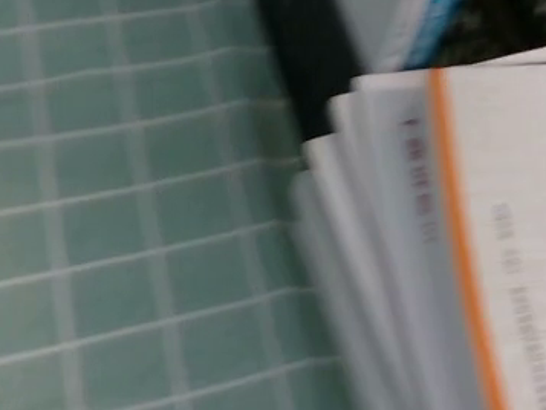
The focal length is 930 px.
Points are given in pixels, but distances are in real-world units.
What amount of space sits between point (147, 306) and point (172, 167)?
0.286ft

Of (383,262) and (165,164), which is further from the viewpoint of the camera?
(165,164)

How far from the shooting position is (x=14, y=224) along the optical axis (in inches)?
20.17

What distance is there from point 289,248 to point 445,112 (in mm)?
133

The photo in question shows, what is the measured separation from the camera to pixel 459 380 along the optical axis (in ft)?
1.205

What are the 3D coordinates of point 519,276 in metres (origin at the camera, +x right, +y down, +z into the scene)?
(0.102, 0.030, 0.382)

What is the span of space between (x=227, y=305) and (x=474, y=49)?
7.42 inches

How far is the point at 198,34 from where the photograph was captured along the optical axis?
589 millimetres

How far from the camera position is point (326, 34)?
1.665 feet

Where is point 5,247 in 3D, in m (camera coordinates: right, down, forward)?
(-0.141, 0.022, 0.505)

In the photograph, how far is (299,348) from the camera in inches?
19.10

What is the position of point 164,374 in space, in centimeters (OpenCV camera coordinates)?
(-5.4, 8.5, 47.4)

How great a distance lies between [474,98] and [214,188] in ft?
0.558

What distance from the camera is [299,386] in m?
0.475

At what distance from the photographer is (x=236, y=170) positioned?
0.539 m

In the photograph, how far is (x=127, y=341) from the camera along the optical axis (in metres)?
0.482

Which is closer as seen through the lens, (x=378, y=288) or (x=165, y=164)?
(x=378, y=288)

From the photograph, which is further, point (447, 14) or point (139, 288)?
point (139, 288)

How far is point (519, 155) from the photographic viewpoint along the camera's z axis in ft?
1.347

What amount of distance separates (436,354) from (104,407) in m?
0.177

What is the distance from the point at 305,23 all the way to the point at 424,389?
0.251 metres
